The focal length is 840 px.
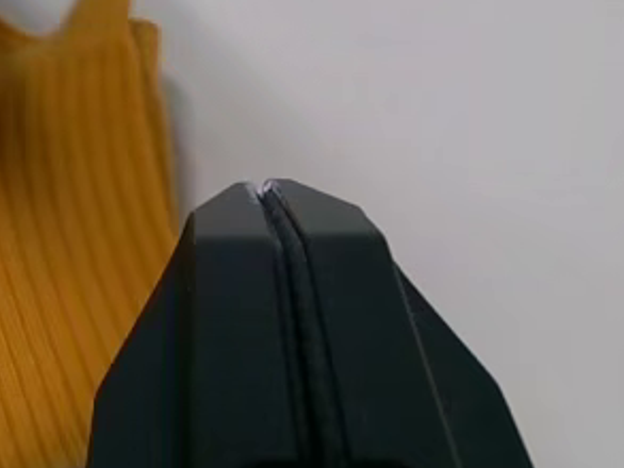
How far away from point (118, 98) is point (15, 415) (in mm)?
61

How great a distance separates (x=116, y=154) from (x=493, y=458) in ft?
0.329

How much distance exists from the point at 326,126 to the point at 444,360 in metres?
0.110

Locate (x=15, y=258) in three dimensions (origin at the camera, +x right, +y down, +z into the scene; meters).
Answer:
(-0.050, 0.004, 0.138)

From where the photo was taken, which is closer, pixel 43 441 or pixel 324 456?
pixel 324 456

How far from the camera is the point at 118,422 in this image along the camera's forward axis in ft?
0.211

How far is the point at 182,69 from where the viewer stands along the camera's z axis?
0.183 metres

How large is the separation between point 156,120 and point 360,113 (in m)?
0.046

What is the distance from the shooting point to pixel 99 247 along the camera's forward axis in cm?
13.8

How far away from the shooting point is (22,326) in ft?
0.439

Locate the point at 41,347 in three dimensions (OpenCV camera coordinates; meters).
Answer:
(-0.043, 0.018, 0.132)

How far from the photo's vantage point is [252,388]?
0.064 m

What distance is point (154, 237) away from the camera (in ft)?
0.460

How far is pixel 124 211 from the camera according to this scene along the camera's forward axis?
0.466ft

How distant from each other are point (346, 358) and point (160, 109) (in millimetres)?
103

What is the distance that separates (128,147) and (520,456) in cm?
10.0

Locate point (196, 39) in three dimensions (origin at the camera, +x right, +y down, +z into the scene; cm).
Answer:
(-2.7, -4.5, 18.9)

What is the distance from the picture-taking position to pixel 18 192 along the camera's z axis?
0.474 feet

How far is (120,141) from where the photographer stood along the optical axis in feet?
0.492
